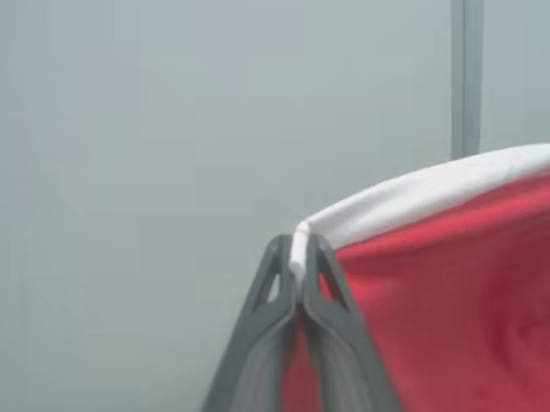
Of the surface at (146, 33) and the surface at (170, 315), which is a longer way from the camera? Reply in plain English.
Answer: The surface at (170, 315) lies farther out.
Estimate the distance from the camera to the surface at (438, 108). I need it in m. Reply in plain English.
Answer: Looks like 0.653m.
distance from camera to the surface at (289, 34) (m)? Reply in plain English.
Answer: That's 0.507m.
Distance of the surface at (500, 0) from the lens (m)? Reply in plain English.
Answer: Estimated at 0.650m.
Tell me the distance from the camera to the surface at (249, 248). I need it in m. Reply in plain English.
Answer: Close to 0.569m.
